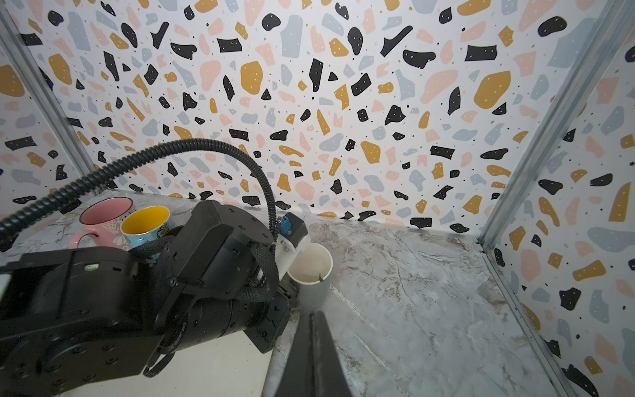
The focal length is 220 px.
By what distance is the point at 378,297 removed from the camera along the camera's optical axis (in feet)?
1.453

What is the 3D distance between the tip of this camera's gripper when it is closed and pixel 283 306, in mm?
184

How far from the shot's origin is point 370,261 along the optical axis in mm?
517

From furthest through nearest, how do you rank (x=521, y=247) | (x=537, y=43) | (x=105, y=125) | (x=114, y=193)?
(x=114, y=193) → (x=105, y=125) → (x=521, y=247) → (x=537, y=43)

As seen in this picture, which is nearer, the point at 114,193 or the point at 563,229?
the point at 563,229

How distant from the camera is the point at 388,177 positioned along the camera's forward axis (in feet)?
1.889

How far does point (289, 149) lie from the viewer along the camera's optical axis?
1.915 ft

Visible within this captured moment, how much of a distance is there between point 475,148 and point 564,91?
15.7 centimetres

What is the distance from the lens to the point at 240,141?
0.595 meters

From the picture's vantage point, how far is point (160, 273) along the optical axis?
18.3cm

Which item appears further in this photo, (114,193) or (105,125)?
(114,193)

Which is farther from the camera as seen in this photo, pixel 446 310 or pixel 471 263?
pixel 471 263

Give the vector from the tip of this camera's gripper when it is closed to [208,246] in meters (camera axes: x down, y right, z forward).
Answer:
(-0.013, -0.081, 0.082)

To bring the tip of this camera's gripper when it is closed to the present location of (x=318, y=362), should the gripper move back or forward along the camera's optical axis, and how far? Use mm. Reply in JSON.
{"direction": "back", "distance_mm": 28}

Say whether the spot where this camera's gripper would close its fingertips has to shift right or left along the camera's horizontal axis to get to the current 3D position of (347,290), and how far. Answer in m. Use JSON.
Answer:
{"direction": "right", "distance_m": 0.073}

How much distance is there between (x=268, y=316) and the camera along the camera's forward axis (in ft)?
0.880

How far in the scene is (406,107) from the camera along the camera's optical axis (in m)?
0.486

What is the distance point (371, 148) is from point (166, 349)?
0.503 m

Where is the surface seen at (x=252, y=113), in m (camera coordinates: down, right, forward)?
(-0.191, -0.148, 0.551)

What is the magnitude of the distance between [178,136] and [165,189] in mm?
203

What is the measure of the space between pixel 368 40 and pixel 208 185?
0.557 meters

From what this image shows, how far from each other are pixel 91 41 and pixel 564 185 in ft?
3.441

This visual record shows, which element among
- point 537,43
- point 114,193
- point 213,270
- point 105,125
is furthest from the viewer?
point 114,193

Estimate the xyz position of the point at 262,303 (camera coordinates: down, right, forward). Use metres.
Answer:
(0.118, -0.058, 0.263)

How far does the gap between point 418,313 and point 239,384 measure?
1.065ft

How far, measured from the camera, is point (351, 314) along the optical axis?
41.6cm

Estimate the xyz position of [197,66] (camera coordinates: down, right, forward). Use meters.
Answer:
(-0.280, -0.265, 0.515)
